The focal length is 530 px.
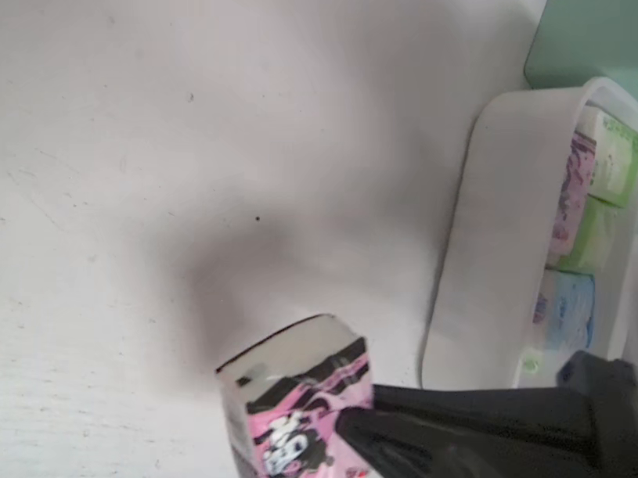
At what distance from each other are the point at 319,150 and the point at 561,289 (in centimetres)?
20.7

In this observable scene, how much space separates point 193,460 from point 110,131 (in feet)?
0.523

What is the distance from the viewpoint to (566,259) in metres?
0.403

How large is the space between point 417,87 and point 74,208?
0.235 meters

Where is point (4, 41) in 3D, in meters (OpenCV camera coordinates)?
(-0.107, -0.063, 0.156)

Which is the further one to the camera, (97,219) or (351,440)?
(351,440)

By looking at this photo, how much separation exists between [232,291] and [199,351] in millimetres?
31

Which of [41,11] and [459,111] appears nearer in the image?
[41,11]

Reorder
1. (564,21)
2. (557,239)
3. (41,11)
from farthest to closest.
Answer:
(564,21)
(557,239)
(41,11)

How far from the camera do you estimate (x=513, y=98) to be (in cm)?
39.4

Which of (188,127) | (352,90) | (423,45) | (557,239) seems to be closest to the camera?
(188,127)

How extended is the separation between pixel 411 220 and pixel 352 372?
165 mm

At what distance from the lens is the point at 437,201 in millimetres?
394

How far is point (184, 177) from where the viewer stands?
8.83 inches

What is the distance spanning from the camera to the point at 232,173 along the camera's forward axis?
245mm

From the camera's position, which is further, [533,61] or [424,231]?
[533,61]

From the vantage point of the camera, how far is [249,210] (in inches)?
10.14

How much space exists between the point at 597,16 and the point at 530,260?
194 mm

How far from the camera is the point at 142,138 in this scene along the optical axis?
0.672ft

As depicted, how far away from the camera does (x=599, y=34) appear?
42.9 cm

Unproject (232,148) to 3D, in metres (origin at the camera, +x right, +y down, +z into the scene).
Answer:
(-0.041, -0.040, 0.242)

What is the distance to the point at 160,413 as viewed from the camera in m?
0.242

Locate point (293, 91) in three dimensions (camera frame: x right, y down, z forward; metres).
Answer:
(-0.014, -0.070, 0.265)
